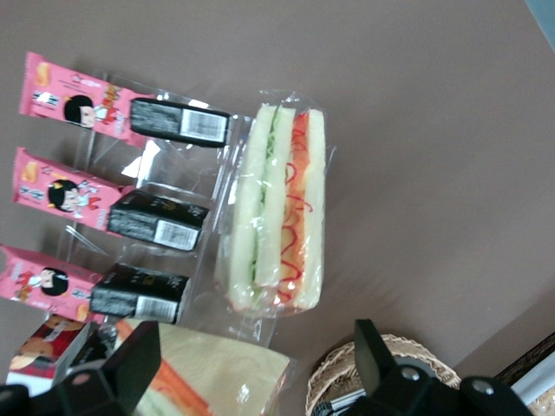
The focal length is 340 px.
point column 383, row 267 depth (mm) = 453
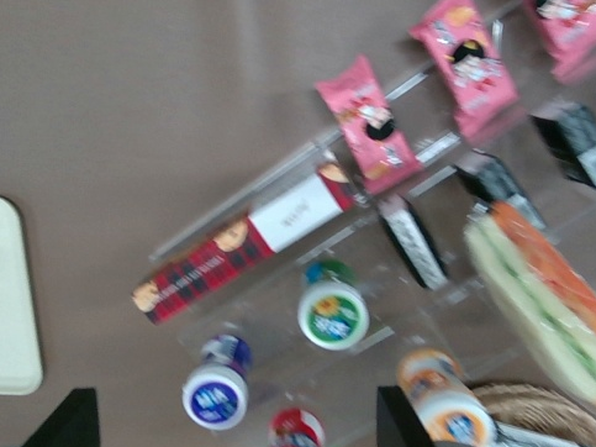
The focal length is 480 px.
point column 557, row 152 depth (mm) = 413
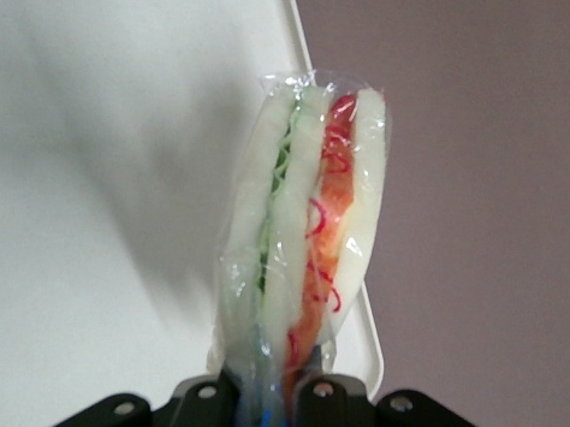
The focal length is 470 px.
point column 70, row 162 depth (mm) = 276
